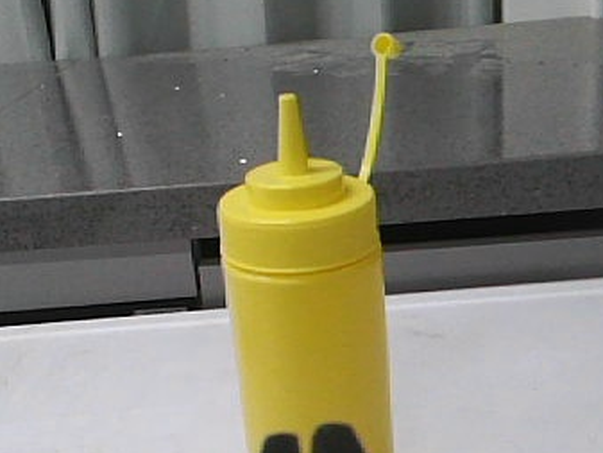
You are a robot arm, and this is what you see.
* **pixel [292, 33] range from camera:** 123 centimetres
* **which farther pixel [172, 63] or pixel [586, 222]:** pixel [172, 63]
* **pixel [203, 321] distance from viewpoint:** 62 centimetres
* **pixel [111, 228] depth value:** 61 centimetres
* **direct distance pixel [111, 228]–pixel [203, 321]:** 9 centimetres
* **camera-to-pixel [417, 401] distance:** 49 centimetres
